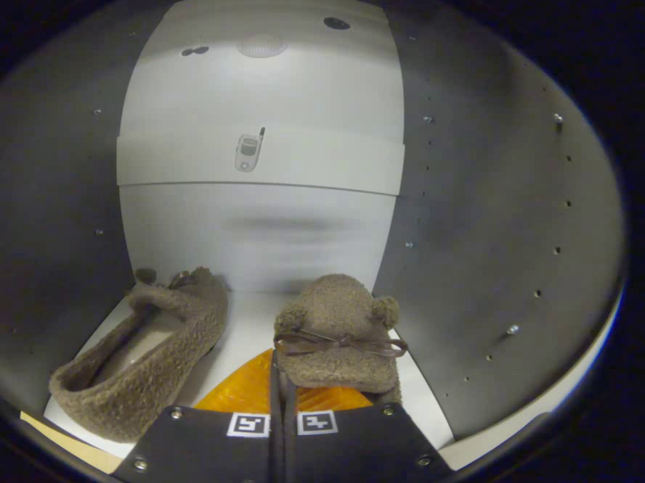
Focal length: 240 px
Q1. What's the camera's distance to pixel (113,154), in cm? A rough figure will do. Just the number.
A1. 17

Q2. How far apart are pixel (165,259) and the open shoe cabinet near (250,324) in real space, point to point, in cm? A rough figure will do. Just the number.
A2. 14

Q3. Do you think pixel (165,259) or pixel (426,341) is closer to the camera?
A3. pixel (426,341)

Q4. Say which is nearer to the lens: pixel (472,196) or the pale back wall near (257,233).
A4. pixel (472,196)

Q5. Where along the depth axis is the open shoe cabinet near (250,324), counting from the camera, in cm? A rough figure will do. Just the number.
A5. 23

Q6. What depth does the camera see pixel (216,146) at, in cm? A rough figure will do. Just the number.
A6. 21

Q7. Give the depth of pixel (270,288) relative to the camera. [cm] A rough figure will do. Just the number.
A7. 30

